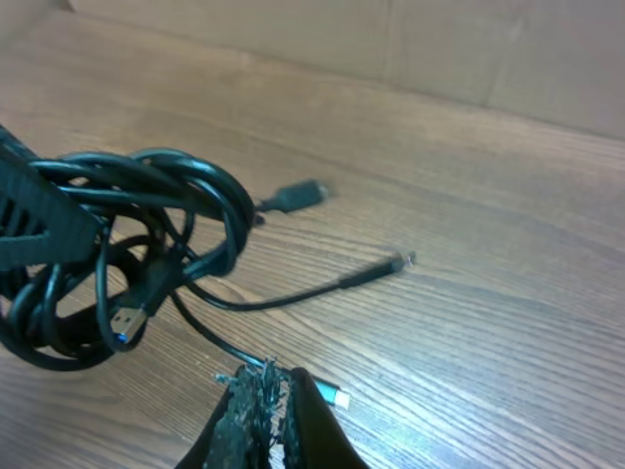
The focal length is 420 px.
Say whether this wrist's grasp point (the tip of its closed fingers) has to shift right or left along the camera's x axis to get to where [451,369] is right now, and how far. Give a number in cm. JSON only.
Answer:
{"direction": "right", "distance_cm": 14.2}

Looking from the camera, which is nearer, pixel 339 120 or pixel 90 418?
pixel 90 418

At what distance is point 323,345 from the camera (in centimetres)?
44.4

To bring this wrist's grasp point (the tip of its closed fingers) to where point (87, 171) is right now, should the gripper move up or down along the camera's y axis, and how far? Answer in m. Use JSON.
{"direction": "up", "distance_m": 0.056}

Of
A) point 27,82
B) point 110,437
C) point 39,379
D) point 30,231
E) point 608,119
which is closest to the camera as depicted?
point 30,231

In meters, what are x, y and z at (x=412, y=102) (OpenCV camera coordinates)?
(0.141, -0.189, 0.612)

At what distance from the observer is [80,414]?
0.424 metres

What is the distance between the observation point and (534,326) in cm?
44.0

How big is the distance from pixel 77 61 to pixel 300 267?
23.49 inches

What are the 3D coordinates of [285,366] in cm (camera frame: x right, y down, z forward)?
(-2.8, 13.6, 43.6)

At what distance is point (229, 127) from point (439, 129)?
11.66 inches

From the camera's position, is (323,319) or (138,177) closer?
(138,177)

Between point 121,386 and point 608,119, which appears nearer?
point 121,386

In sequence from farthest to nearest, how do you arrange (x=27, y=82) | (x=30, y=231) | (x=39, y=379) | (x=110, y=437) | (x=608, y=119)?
(x=27, y=82)
(x=608, y=119)
(x=39, y=379)
(x=110, y=437)
(x=30, y=231)

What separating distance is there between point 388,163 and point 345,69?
192 millimetres

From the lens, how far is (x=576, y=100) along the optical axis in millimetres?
537

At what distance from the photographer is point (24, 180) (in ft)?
0.391

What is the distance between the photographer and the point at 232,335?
0.456 m

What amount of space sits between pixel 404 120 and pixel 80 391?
20.65 inches

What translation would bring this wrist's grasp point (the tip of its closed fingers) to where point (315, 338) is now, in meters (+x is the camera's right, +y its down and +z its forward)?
(0.010, 0.075, 0.355)

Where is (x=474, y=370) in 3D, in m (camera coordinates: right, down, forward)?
(0.157, 0.133, 0.423)

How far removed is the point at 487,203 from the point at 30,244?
0.492 meters

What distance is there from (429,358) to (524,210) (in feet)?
0.705

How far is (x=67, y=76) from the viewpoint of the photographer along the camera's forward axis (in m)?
0.718

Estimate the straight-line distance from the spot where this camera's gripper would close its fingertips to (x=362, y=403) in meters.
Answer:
0.348

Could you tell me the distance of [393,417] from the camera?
0.405 meters

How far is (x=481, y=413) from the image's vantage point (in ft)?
1.321
